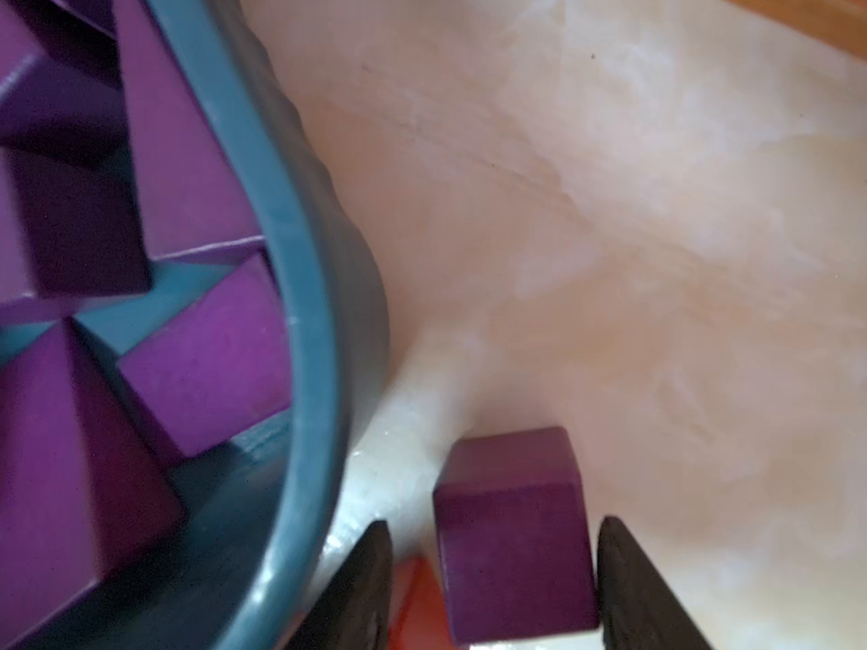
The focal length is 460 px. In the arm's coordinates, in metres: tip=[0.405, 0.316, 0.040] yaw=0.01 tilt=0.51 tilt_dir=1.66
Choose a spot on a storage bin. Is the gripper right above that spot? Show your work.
Storage bin: pixel (296, 229)
Where the gripper would land: (491, 547)
Gap right in the image: about -0.020 m
Gap up in the image: about 0.054 m
Image right, in the arm's axes = (cos(yaw), sin(yaw)) = (cos(0.01), sin(0.01)) = (1.000, 0.010)
Image up, in the arm's axes = (-sin(yaw), cos(yaw)) = (-0.010, 1.000)
Move = gap right * image right + gap up * image up = -0.020 * (1.000, 0.010) + 0.054 * (-0.010, 1.000) = (-0.021, 0.054) m
Goal = tip + move = (0.405, 0.316) + (-0.021, 0.054) = (0.384, 0.370) m
Length of the move = sqrt((-0.021)^2 + 0.054^2) = 0.058 m
Lined up (within 0.02 m)? 0.058 >= 0.02, so no
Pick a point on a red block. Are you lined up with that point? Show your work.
Red block: pixel (419, 642)
Where the gripper would land: (491, 547)
Gap right in the image: about -0.015 m
Gap up in the image: about -0.020 m
Image right, in the arm's axes = (cos(yaw), sin(yaw)) = (cos(0.01), sin(0.01)) = (1.000, 0.010)
Image up, in the arm's axes = (-sin(yaw), cos(yaw)) = (-0.010, 1.000)
Move = gap right * image right + gap up * image up = -0.015 * (1.000, 0.010) + (-0.020) * (-0.010, 1.000) = (-0.015, -0.020) m
Goal = tip + move = (0.405, 0.316) + (-0.015, -0.020) = (0.390, 0.296) m
Length of the move = sqrt((-0.015)^2 + (-0.020)^2) = 0.025 m
Lined up (within 0.02 m)? 0.025 >= 0.02, so no
